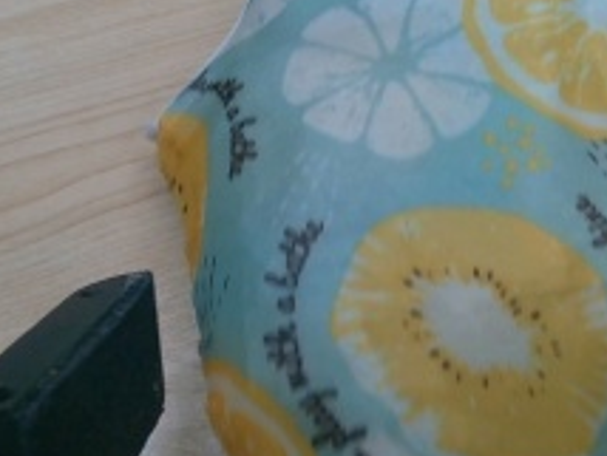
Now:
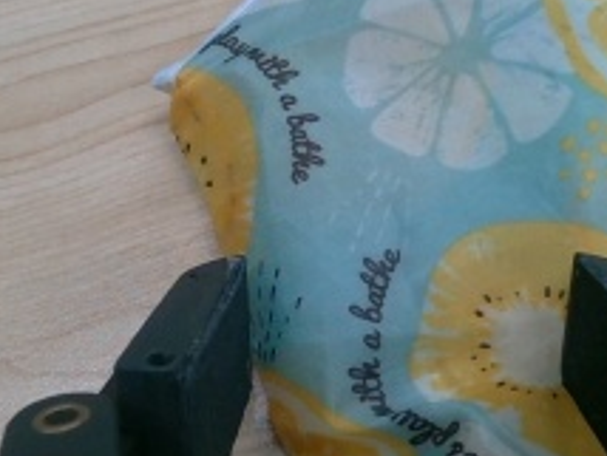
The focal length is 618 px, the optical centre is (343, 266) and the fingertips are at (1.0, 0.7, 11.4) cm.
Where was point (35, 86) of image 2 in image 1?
[9, 174]
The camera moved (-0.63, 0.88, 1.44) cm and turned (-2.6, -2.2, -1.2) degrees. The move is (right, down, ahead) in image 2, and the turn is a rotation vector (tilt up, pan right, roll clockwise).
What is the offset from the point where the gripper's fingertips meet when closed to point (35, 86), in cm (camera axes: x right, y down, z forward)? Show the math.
Same point in image 1: (9, 174)
Lens distortion: small
With the camera's turn undone = (9, 174) rotated by (2.6, 2.2, 1.2) degrees = (39, 141)
Shift in y = 141 - 86 = 55 px
Pixels from centre = 141 - 266 = -125 px
Depth = (focal length * move down - pixels from centre * move ahead) / shift = (618 * 0.88 - (-125) * 1.44) / 55 = (543.84 - (-180)) / 55 = 723.84 / 55 = 13.2 cm
Right of the camera = (x - centre x) * depth / focal length = (35 - 343) * 13.2 / 618 = -6.6 cm
Down from the camera = (y - centre y) * depth / focal length = (86 - 266) * 13.2 / 618 = -3.8 cm
Offset = (right, down, depth) - fingertips = (-6.6, -3.8, 13.2) - (1.0, 0.7, 11.4) = (-7.6, -4.5, 1.8) cm
Would the fingertips close on that exact spot? no
